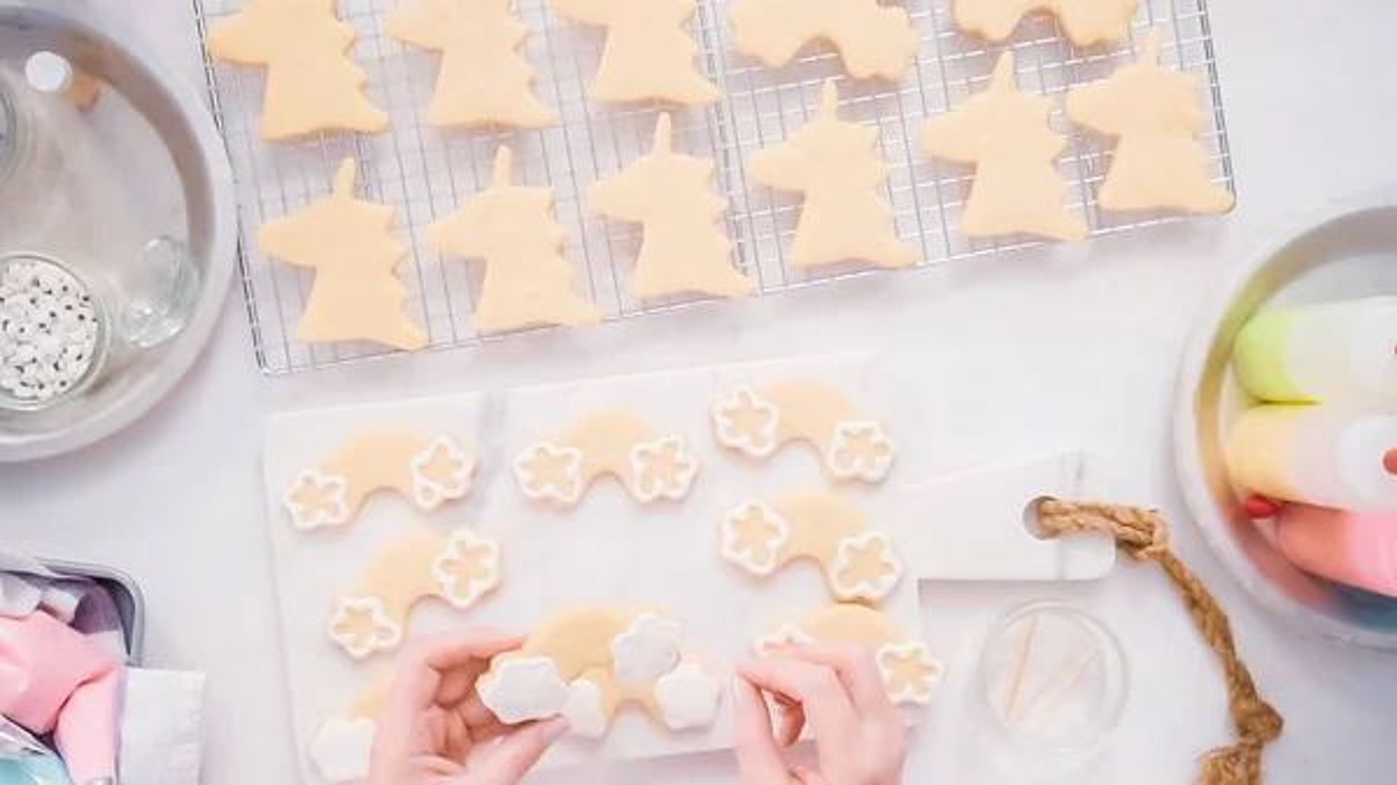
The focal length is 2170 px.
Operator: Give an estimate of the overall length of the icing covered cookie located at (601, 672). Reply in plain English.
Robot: I'd put the icing covered cookie located at (601, 672) at 9.9 centimetres.
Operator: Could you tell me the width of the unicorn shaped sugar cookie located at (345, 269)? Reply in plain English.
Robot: About 6.9 centimetres, judging by the image.
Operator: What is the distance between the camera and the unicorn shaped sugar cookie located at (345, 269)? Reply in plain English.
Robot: Approximately 93.0 centimetres.
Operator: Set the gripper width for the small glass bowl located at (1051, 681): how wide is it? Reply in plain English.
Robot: That'd be about 6.8 centimetres.
